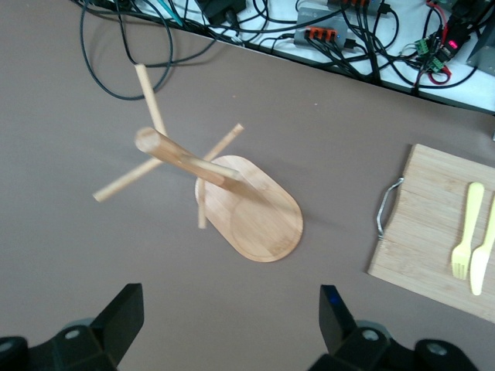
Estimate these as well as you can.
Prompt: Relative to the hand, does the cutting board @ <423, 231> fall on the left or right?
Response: Confirmed: right.

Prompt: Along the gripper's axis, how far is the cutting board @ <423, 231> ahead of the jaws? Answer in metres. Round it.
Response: Estimated 0.33 m.

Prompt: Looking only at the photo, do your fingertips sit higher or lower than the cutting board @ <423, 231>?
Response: In the photo, the fingertips appear lower than the cutting board @ <423, 231>.

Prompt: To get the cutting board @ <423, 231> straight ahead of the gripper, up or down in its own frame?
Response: You'd move down.

